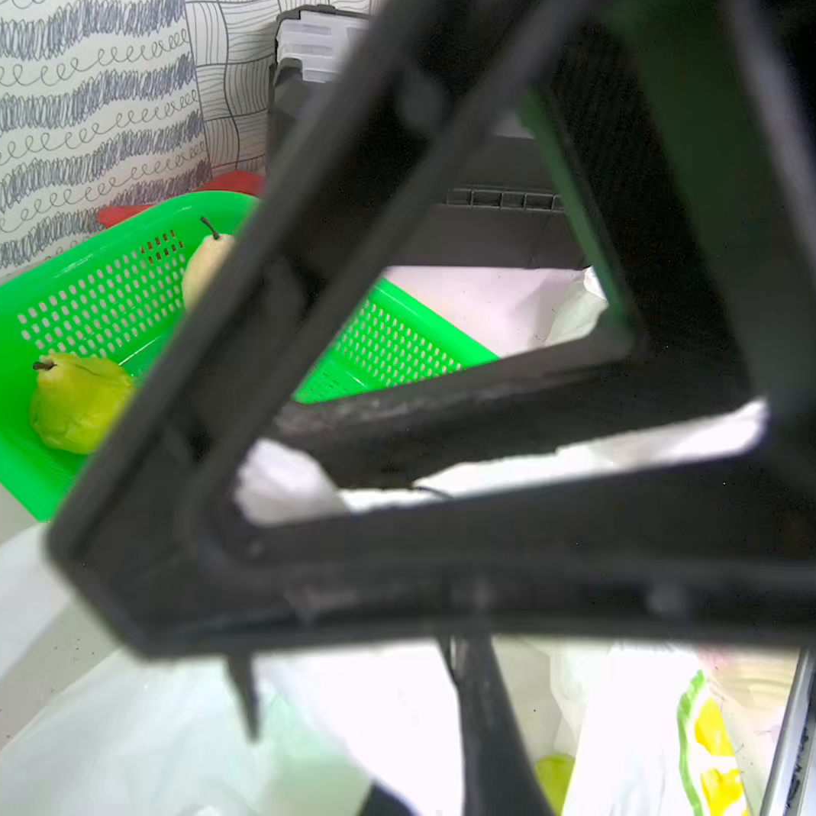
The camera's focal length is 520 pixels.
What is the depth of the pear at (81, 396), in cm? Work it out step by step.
True span ≈ 6.5 cm
Edge pixels: (75, 453), (86, 356)
Span in the image = sqrt((86 - 75)^2 + (453 - 356)^2) = 98 px
Distance from the camera = focal length * true span / span in the image = 520 * 6.5 / 98 = 34.5 cm
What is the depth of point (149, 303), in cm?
44.3
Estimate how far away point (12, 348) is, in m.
0.360
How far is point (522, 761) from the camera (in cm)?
6.3
